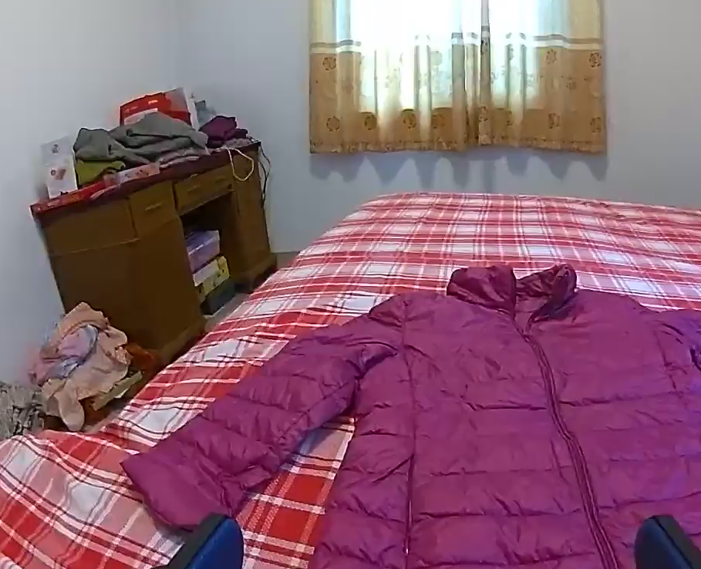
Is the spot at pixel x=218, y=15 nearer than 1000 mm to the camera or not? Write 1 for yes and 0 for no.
0

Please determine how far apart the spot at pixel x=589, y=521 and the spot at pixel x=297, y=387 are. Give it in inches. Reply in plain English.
The real-world distance between the spot at pixel x=589, y=521 and the spot at pixel x=297, y=387 is approximately 12.2 in.

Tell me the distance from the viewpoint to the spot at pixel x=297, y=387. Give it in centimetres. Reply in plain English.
The distance between the lens and the spot at pixel x=297, y=387 is 48.3 cm.

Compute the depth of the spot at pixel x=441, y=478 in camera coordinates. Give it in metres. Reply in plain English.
From where the picture was taken, the spot at pixel x=441, y=478 is about 0.356 m away.

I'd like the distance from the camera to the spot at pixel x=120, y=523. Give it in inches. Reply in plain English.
The spot at pixel x=120, y=523 lies at roughly 14.2 in from the camera.

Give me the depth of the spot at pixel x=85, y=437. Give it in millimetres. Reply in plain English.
The spot at pixel x=85, y=437 appears at a camera distance of 489 mm.

